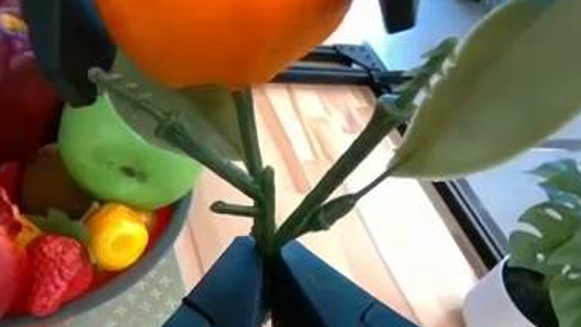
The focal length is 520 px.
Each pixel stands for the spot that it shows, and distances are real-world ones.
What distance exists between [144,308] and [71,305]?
0.10 m

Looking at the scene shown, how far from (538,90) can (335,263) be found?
1.624ft

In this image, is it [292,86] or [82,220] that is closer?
[82,220]

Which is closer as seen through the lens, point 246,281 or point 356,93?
point 246,281

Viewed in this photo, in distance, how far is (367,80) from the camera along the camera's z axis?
0.83 metres

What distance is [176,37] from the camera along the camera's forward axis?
0.256 feet

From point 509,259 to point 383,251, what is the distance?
0.17 metres

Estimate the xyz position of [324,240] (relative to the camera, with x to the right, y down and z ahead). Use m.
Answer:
(0.036, 0.085, 0.588)

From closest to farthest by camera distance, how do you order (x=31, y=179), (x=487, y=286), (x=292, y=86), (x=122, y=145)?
(x=122, y=145) < (x=31, y=179) < (x=487, y=286) < (x=292, y=86)

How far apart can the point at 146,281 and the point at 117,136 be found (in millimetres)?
132

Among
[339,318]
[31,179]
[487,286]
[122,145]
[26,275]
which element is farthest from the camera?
[487,286]

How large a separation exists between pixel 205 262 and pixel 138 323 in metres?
0.21

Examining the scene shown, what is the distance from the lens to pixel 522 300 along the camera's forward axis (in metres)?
0.51

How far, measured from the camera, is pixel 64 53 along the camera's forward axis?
0.08m

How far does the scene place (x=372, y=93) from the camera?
2.715 ft

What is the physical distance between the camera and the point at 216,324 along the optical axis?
2.65 inches

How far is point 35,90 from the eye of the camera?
0.740 feet

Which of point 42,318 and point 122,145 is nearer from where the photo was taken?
point 42,318

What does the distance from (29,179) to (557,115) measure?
9.37 inches

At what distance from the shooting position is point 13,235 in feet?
0.63

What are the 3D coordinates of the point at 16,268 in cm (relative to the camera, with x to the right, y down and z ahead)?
(-10.6, 4.1, 18.9)

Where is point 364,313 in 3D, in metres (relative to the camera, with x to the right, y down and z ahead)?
(0.010, 0.021, 0.073)

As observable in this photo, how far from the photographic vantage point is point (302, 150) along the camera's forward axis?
67.9 cm
